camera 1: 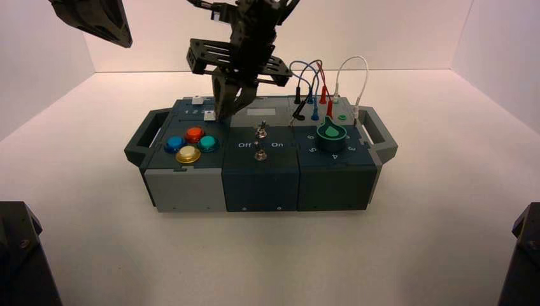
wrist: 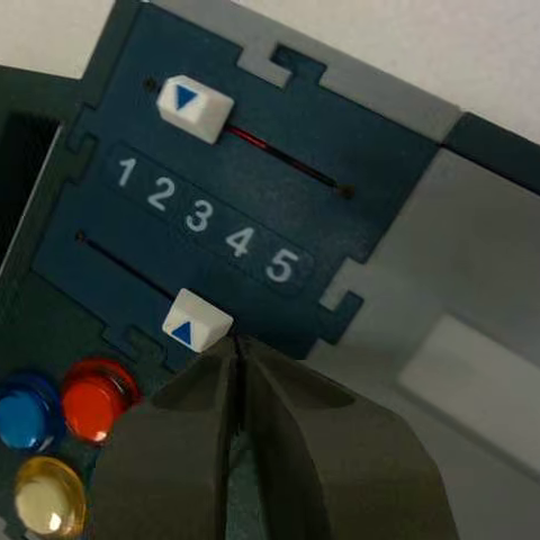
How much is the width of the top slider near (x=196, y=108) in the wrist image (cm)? 1.3
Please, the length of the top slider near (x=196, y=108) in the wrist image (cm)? 2.0
